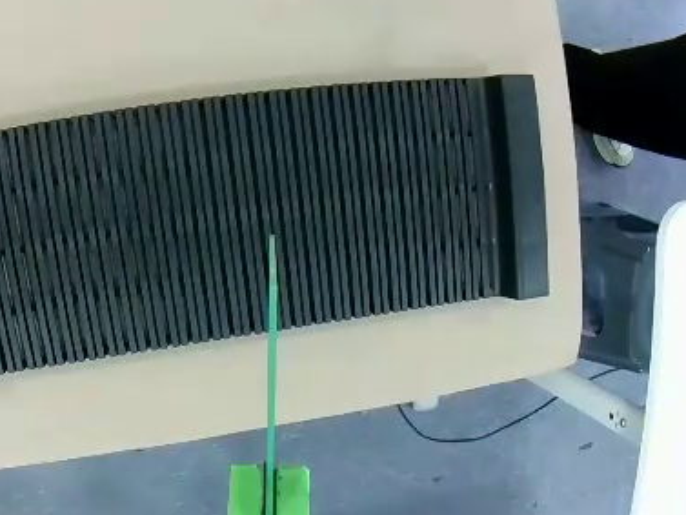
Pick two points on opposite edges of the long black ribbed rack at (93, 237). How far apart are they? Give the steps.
Actual size ~ 17.7 cm
Edges: (208, 99), (245, 334)
Apparent size = sqrt((245 - 208)**2 + (334 - 99)**2) = 238 px
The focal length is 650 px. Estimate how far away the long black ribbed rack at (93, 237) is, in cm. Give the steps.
Depth = focal length * actual size / apparent size = 650 * 17.7 / 238 = 48.3 cm
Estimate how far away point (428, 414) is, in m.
1.586
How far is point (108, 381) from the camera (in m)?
0.501
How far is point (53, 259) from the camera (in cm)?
45.5
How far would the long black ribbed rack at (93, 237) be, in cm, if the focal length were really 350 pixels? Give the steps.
Depth = focal length * actual size / apparent size = 350 * 17.7 / 238 = 26.0 cm
